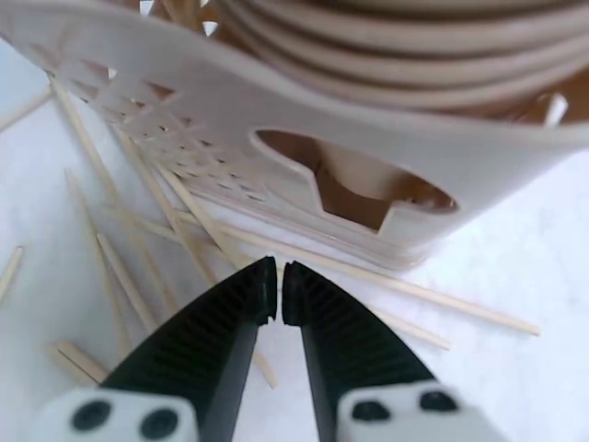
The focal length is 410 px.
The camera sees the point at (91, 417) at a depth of 71 mm.
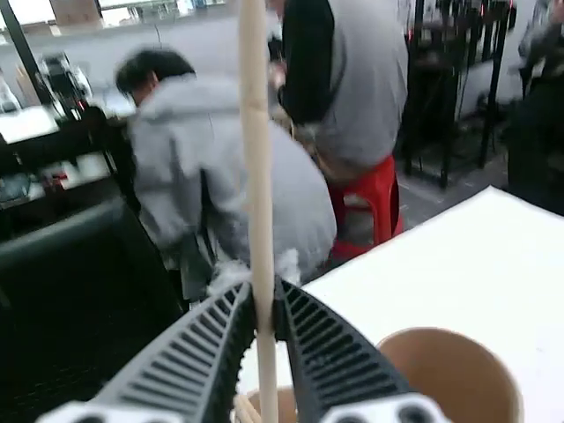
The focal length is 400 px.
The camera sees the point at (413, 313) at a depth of 465 mm.
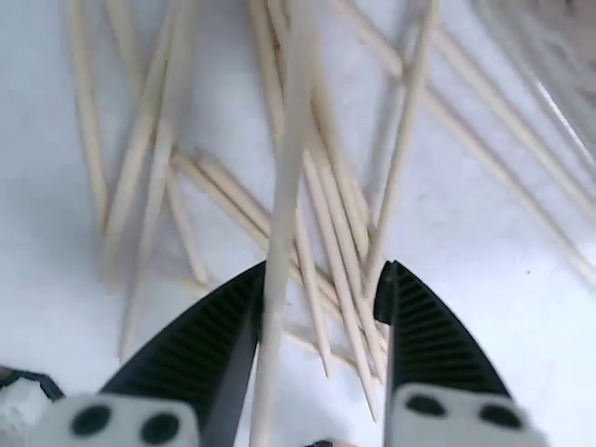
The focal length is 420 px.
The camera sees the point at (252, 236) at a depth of 178 mm.
